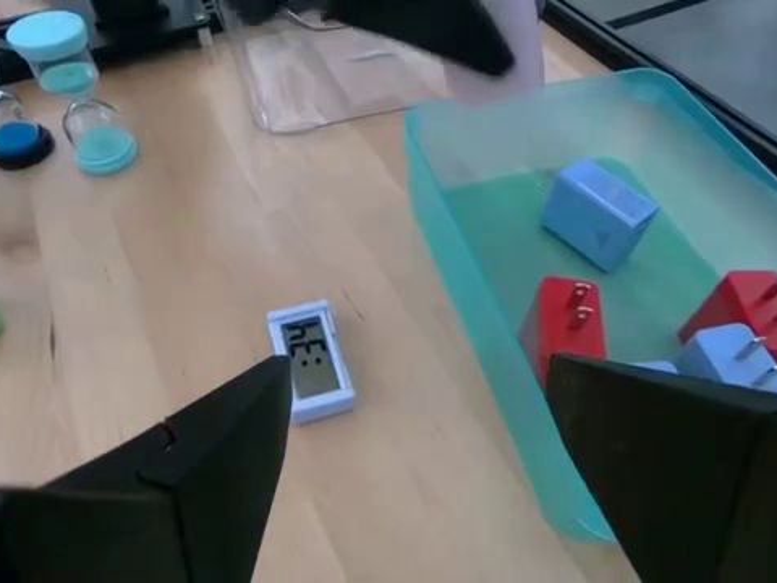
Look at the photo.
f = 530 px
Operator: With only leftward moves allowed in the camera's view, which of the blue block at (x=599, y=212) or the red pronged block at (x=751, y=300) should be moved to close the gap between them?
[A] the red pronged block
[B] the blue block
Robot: A
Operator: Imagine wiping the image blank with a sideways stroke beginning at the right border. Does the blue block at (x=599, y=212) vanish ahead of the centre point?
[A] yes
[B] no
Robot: A
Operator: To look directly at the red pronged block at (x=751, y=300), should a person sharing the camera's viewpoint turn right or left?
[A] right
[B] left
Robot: A
